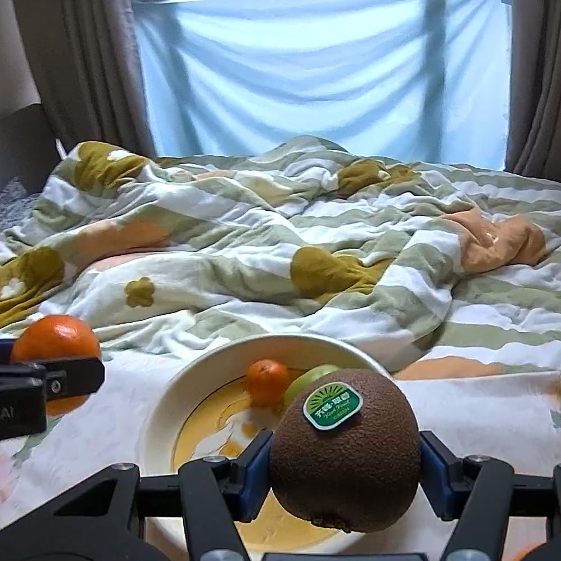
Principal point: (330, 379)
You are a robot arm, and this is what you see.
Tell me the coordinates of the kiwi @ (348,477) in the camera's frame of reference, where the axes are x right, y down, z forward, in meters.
(0.002, 0.037, 0.108)
